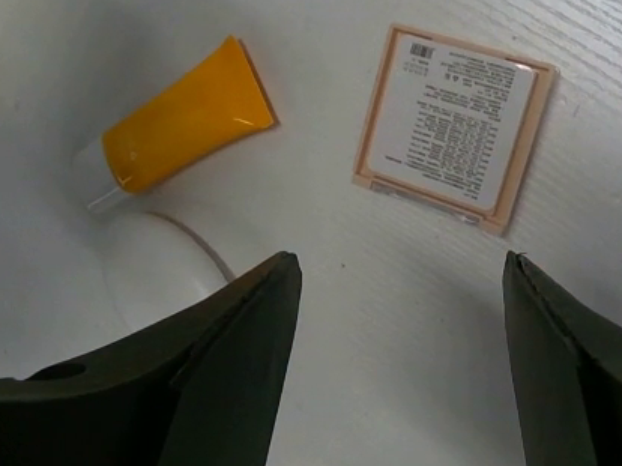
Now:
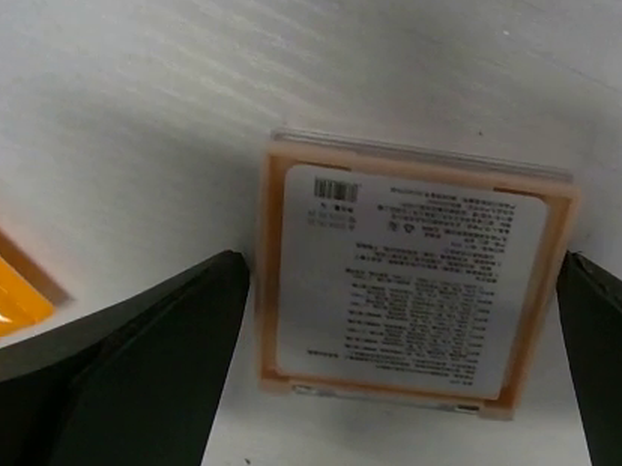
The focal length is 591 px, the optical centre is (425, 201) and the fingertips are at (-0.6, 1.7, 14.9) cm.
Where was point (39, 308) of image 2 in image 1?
[265, 120]
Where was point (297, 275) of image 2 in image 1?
[390, 103]
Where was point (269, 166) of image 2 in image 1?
[391, 34]
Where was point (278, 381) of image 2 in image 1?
[365, 177]
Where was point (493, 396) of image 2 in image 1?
[489, 210]
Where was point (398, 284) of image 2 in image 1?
[444, 115]
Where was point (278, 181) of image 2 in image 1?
[393, 43]
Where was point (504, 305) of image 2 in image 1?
[502, 141]
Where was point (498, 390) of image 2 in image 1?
[492, 206]
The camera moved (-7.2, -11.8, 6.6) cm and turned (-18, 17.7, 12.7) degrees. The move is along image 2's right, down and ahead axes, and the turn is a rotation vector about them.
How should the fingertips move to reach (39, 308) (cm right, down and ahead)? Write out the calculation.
In image 1: (265, 120)
Lens distortion: small
Without the rotation = (265, 120) rotated by (18, -17.7, -12.7) degrees = (-29, -43)
Shift in y = -43 - 308 = -351 px
Pixels from centre = -43 - 201 = -244 px
Depth = (focal length * move down - pixels from centre * move ahead) / shift = (591 * (-11.8) - (-244) * 6.6) / (-351) = (-6973.8 - (-1610.4)) / (-351) = -5363.4 / (-351) = 15.3 cm
Right of the camera = (x - centre x) * depth / focal length = (39 - 425) * 15.3 / 591 = -10.0 cm
Down from the camera = (y - centre y) * depth / focal length = (308 - 201) * 15.3 / 591 = 2.8 cm
From the fingertips = (right, down, depth) - fingertips = (-10.0, 2.8, 15.3) - (-0.6, 1.7, 14.9) = (-9.4, 1.1, 0.4) cm
Would closing now pinch that exact spot? no
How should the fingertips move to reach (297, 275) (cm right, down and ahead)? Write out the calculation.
In image 1: (390, 103)
Lens distortion: small
Without the rotation = (390, 103) rotated by (18, -17.7, -12.7) degrees = (132, -87)
Shift in y = -87 - 275 = -362 px
Pixels from centre = -87 - 201 = -288 px
Depth = (focal length * move down - pixels from centre * move ahead) / shift = (591 * (-11.8) - (-288) * 6.6) / (-362) = (-6973.8 - (-1900.8)) / (-362) = -5073 / (-362) = 14.0 cm
Right of the camera = (x - centre x) * depth / focal length = (297 - 425) * 14.0 / 591 = -3.0 cm
Down from the camera = (y - centre y) * depth / focal length = (275 - 201) * 14.0 / 591 = 1.8 cm
From the fingertips = (right, down, depth) - fingertips = (-3.0, 1.8, 14.0) - (-0.6, 1.7, 14.9) = (-2.4, 0.1, -0.9) cm
Would closing now pinch that exact spot? maybe
